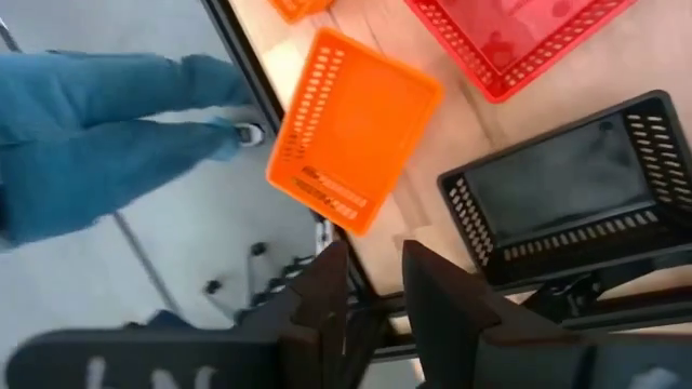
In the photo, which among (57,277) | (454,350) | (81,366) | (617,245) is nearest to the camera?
(81,366)

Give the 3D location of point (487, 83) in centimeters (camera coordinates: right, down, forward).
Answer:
(10.7, -8.4, 26.2)

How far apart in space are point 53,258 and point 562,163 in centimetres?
277.1

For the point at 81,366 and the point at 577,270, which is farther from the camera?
the point at 577,270

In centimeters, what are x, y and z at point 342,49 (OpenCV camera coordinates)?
(-0.3, -13.0, 30.9)

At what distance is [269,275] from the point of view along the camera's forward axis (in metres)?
1.565

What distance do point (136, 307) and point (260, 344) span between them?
94.79 inches

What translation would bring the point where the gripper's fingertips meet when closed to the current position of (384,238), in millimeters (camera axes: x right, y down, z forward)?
(33, 29, 277)

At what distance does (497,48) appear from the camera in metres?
0.286

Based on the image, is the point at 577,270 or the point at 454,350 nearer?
the point at 454,350

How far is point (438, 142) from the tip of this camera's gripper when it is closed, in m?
0.244

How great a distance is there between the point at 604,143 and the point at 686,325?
0.172 meters

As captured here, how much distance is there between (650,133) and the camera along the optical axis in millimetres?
247

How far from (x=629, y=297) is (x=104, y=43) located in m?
1.900

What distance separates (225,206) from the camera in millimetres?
1529

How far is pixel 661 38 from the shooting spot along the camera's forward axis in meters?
0.248

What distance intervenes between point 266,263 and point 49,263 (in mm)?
1660

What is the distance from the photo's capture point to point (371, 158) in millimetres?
359

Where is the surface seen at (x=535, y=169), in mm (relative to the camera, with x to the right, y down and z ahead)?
(167, -23, 305)

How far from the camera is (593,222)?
0.987 ft

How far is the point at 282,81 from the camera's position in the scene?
368mm

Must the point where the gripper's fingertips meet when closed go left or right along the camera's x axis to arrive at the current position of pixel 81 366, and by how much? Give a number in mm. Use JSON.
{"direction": "left", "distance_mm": 37}

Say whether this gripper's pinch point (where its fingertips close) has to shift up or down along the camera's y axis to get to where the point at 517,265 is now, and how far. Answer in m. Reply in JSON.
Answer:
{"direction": "down", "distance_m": 0.045}

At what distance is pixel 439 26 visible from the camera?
26.1cm

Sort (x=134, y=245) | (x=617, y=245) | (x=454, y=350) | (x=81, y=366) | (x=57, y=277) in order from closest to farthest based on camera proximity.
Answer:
(x=81, y=366)
(x=454, y=350)
(x=617, y=245)
(x=134, y=245)
(x=57, y=277)

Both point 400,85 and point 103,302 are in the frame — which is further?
point 103,302

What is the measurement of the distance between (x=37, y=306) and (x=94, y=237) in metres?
0.988
